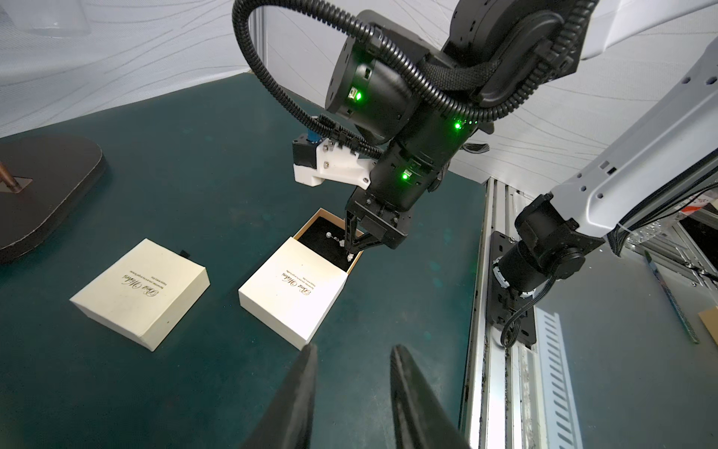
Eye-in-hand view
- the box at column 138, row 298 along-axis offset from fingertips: 4.7 inches
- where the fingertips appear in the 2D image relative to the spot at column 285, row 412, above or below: above
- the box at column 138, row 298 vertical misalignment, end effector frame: down by 3.4 inches
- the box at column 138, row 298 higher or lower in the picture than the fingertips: higher
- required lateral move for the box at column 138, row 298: left
